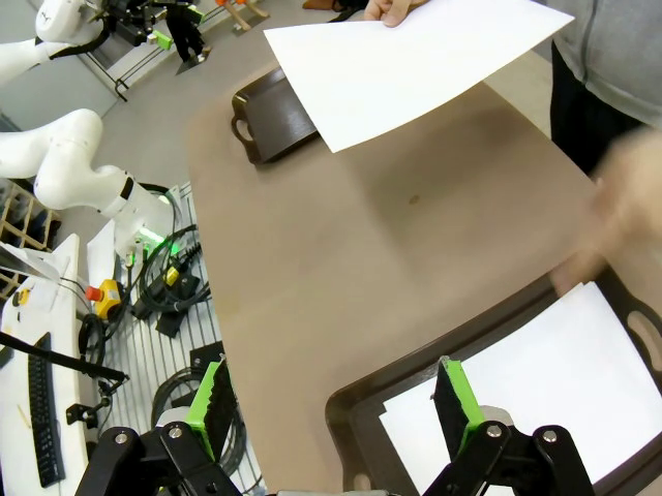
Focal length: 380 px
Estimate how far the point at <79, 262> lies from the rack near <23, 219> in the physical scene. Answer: approximately 251 centimetres
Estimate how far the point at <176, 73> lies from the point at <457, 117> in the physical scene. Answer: approximately 355 centimetres
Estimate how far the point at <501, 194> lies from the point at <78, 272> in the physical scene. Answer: approximately 115 centimetres
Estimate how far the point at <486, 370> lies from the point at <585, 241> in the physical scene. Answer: approximately 21 centimetres
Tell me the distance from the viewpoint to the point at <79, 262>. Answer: approximately 100 centimetres
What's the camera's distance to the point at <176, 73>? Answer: approximately 319 centimetres
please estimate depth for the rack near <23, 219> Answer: approximately 250 centimetres
